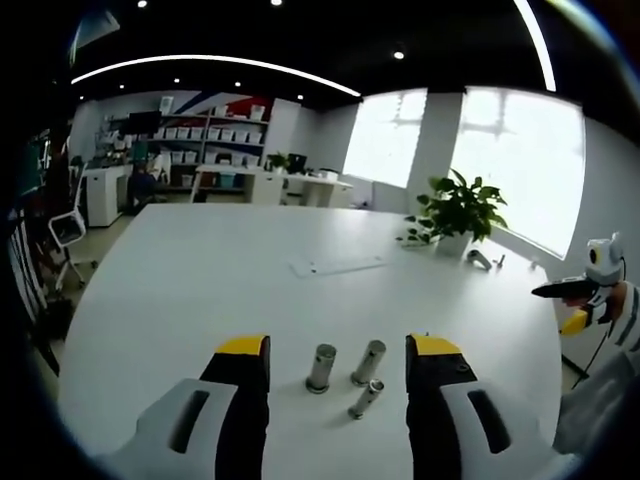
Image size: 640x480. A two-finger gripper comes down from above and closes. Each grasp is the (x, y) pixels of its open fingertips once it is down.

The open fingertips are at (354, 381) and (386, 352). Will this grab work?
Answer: Yes

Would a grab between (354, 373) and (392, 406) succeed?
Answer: No

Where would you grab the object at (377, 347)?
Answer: [[352, 356], [385, 371]]

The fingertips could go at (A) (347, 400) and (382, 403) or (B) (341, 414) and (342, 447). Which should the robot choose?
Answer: A

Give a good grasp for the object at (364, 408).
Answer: [[364, 386], [367, 415]]

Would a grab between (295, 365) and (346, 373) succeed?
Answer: Yes

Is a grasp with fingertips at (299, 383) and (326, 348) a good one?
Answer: Yes

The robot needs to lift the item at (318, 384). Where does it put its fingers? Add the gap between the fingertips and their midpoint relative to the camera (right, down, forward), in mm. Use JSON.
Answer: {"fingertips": [[301, 363], [340, 375]], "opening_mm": 41, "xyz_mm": [-13, 128, 186]}

